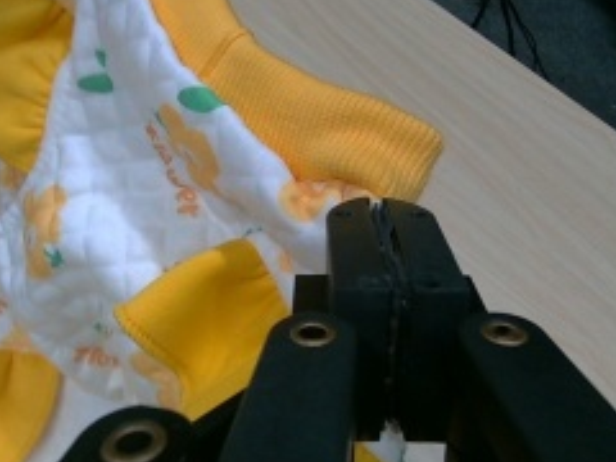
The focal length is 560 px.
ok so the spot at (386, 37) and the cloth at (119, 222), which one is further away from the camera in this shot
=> the spot at (386, 37)
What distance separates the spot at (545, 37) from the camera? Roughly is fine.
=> approx. 144 centimeters
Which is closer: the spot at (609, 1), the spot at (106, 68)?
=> the spot at (106, 68)
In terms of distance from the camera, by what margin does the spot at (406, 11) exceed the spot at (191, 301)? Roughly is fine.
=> approx. 30 centimeters
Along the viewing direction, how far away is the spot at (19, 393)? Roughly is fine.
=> approx. 24 centimeters
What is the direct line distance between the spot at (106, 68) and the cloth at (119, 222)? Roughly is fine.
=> approx. 4 centimeters
